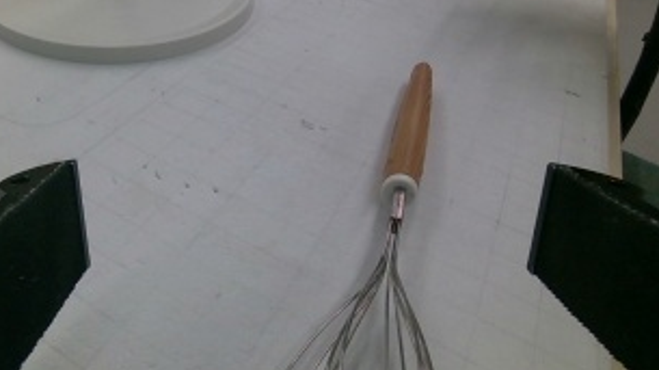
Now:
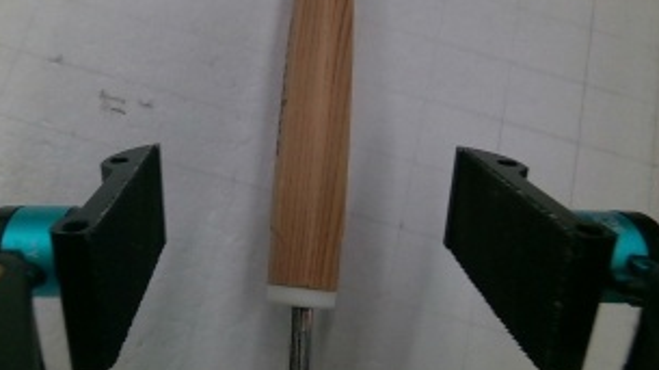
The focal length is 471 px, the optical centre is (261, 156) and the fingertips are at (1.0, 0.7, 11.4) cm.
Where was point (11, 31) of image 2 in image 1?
[265, 92]
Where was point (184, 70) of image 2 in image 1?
[343, 121]
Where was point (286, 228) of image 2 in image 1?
[396, 155]
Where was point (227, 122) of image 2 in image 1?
[362, 142]
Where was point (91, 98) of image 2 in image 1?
[297, 121]
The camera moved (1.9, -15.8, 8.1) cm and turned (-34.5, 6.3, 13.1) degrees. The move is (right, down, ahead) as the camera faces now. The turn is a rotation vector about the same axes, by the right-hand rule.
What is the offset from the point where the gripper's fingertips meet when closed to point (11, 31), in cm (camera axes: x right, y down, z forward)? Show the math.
In image 1: (265, 92)
Lens distortion: small
Corrected for the turn = (265, 92) rotated by (34.5, -6.3, -13.1) degrees = (143, -262)
Shift in y = -262 - 31 = -293 px
Pixels from centre = -262 - 156 = -418 px
Depth = (focal length · move down - pixels from centre · move ahead) / shift = (471 · (-15.8) - (-418) · 8.1) / (-293) = (-7441.8 - (-3385.8)) / (-293) = -4056 / (-293) = 13.8 cm
Right of the camera = (x - centre x) · depth / focal length = (11 - 261) · 13.8 / 471 = -7.3 cm
Down from the camera = (y - centre y) · depth / focal length = (31 - 156) · 13.8 / 471 = -3.7 cm
Offset = (right, down, depth) - fingertips = (-7.3, -3.7, 13.8) - (1.0, 0.7, 11.4) = (-8.3, -4.4, 2.4) cm
Between the fingers? no
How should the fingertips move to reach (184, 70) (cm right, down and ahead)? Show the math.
In image 1: (343, 121)
Lens distortion: small
Corrected for the turn = (343, 121) rotated by (34.5, -6.3, -13.1) degrees = (253, -235)
Shift in y = -235 - 70 = -305 px
Pixels from centre = -235 - 156 = -391 px
Depth = (focal length · move down - pixels from centre · move ahead) / shift = (471 · (-15.8) - (-391) · 8.1) / (-305) = (-7441.8 - (-3167.1)) / (-305) = -4274.7 / (-305) = 14.0 cm
Right of the camera = (x - centre x) · depth / focal length = (184 - 261) · 14.0 / 471 = -2.3 cm
Down from the camera = (y - centre y) · depth / focal length = (70 - 156) · 14.0 / 471 = -2.6 cm
Offset = (right, down, depth) - fingertips = (-2.3, -2.6, 14.0) - (1.0, 0.7, 11.4) = (-3.3, -3.3, 2.6) cm
Between the fingers? no
